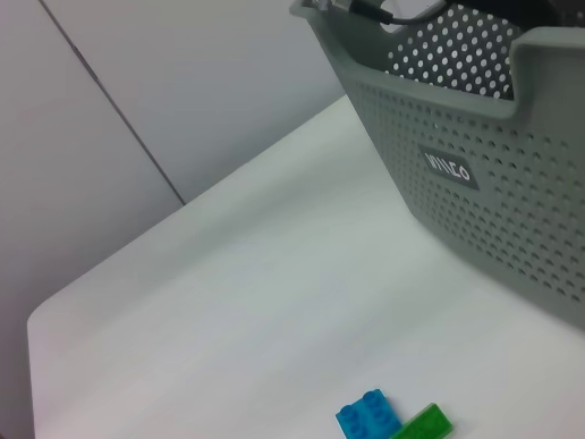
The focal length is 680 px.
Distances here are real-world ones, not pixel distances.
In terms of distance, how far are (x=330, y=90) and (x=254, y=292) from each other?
15.89 inches

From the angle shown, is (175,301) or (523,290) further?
(175,301)

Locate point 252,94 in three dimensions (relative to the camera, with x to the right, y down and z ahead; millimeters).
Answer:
(-51, -160, 886)

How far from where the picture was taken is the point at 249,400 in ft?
1.58

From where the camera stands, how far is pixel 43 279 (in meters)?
0.88

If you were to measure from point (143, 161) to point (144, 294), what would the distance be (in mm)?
224

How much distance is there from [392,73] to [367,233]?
134mm

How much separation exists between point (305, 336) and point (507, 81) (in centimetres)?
27.9

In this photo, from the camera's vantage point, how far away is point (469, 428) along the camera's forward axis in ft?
1.20

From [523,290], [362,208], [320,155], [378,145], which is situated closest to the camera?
[523,290]

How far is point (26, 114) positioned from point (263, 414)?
1.684 ft

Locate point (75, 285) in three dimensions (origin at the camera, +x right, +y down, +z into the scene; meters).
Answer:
(-0.253, 0.077, 0.822)

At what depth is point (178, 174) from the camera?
89.1cm

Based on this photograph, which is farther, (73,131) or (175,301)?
(73,131)

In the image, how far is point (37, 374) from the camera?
0.68 meters

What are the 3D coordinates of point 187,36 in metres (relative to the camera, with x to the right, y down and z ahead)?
(-0.125, -0.219, 0.837)

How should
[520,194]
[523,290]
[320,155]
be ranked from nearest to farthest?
[520,194] < [523,290] < [320,155]

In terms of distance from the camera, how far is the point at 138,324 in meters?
0.66

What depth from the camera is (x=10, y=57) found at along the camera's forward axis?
2.573ft

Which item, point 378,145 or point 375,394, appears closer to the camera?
point 375,394

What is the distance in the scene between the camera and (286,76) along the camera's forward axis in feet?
2.93

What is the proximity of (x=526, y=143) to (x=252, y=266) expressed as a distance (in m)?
0.38

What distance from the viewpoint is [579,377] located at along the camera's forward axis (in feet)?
1.17
